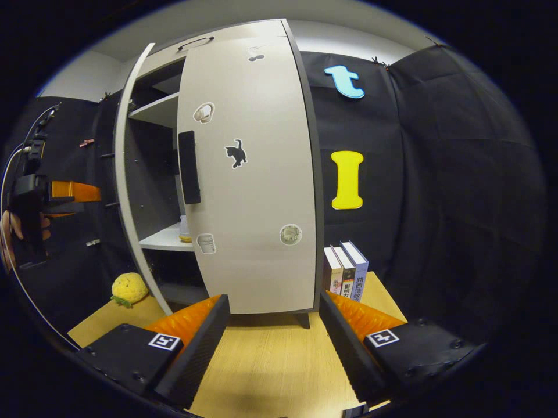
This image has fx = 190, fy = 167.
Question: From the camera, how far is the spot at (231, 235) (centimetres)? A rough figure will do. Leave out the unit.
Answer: 35

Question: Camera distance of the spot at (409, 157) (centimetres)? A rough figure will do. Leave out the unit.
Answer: 74

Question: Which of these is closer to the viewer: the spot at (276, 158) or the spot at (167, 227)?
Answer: spot at (276, 158)

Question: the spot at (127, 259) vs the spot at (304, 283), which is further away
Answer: spot at (127, 259)

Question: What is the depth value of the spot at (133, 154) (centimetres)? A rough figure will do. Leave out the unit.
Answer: 41

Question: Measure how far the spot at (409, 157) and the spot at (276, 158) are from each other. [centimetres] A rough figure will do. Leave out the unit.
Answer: 82

